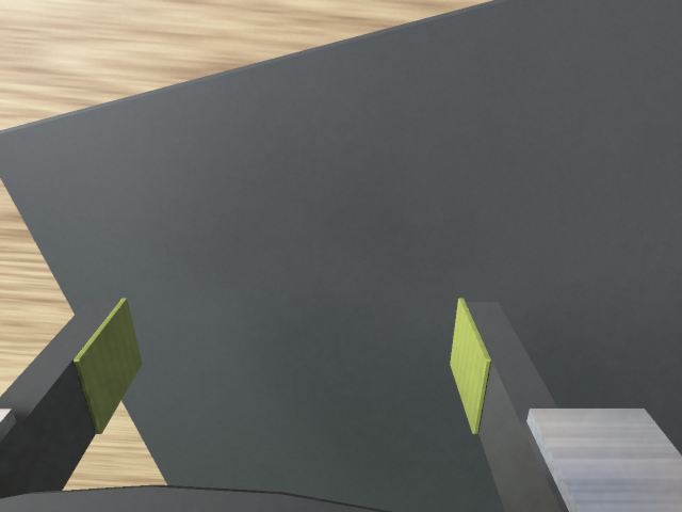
### distance from camera to pixel (553, 378), in mm? Reply in plain English.
The distance between the lens and pixel (553, 378) is 143 mm.

### How much distance separates the camera from the box @ (370, 238), in mm? Reply in plain English.
Relative to the camera, the box @ (370, 238) sits at a depth of 125 mm.

### Is distance camera to pixel (41, 236) smaller than 270 mm?
Yes.

### Quick check: how far is pixel (90, 131) from the box @ (370, 238), in mm? Reply in plain English.
The box @ (370, 238) lies at a distance from pixel (90, 131) of about 73 mm.

### need distance pixel (41, 236) to pixel (553, 378)
Measure in mm. Reply in plain English.
The Euclidean distance from pixel (41, 236) to pixel (553, 378) measures 150 mm.

### What distance separates pixel (50, 239) from the camera, in mm? Reply in plain English.
In this image, the depth of pixel (50, 239) is roughly 126 mm.

### Does pixel (384, 456) lie beyond 70 mm of the camera?
Yes.

### Compute the depth of pixel (90, 131) in camera coordinates. Measure in mm. Reply in plain English.
The camera is separated from pixel (90, 131) by 114 mm.

